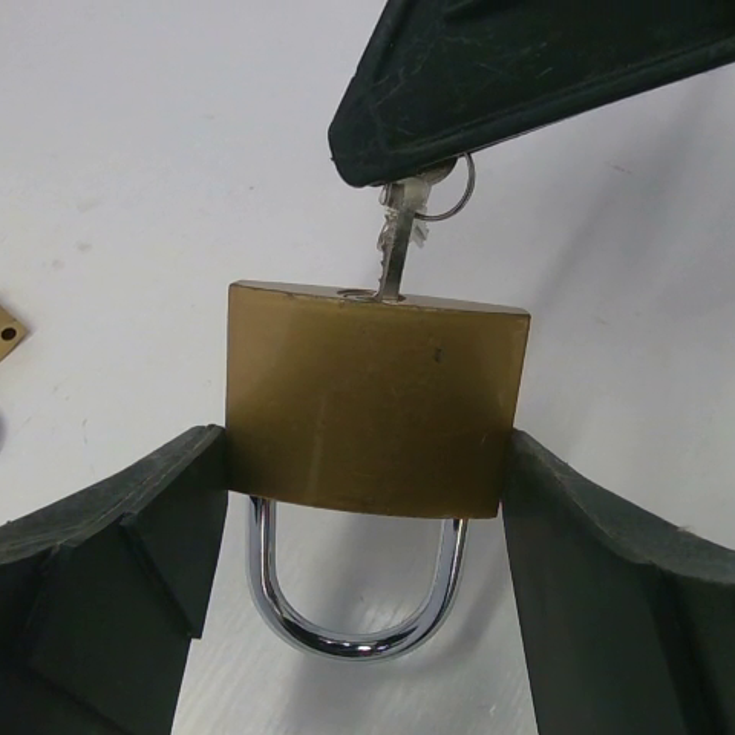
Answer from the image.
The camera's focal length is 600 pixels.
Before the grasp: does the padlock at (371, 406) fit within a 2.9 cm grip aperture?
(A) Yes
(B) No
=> (B) No
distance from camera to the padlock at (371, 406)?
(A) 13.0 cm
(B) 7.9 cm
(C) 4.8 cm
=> (A) 13.0 cm
